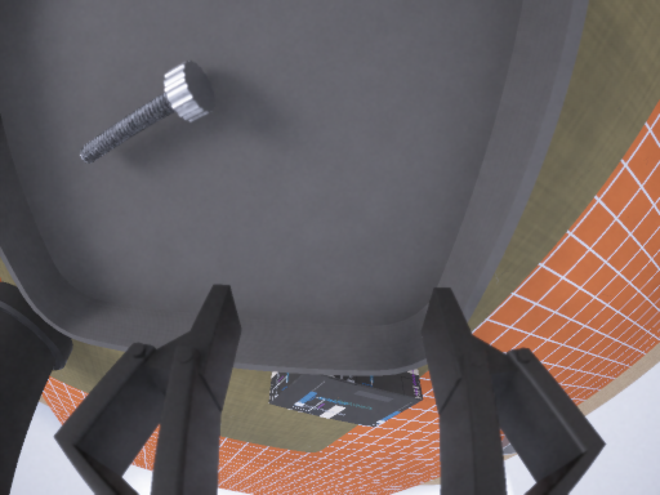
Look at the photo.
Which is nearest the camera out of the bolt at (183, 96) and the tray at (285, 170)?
bolt
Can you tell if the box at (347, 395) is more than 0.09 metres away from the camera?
yes
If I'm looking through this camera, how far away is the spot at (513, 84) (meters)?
0.095
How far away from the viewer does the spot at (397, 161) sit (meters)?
0.122
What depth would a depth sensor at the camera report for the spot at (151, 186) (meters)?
0.126
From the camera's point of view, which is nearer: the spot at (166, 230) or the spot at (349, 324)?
spot at (166, 230)
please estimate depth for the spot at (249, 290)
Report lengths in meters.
0.164
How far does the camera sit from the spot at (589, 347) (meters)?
0.221
